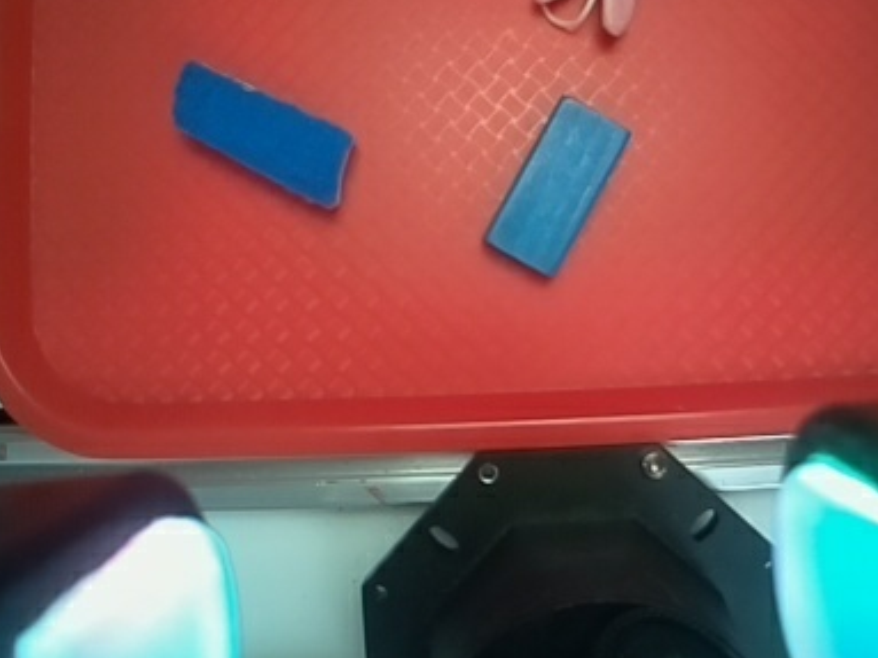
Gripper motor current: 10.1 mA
Grasp planning: width of the sponge located at (264,134)? Roughly is fine. Answer: roughly 29mm
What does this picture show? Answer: It shows a robot gripper's view of a red tray with two blue blocks on it, with a metal rail and a black mount below.
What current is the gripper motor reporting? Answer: The gripper motor current is 10.1 mA.
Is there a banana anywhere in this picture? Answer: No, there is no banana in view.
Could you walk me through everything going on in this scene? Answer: A red tray with a textured surface holds two blue, block-shaped objects, and part of something pale pink shows at the top edge. Below the tray are a metal rail and a black angular mount with screws and holes. Blurry gripper fingers, dark with bright whitish and turquoise parts, show at the lower left and right.
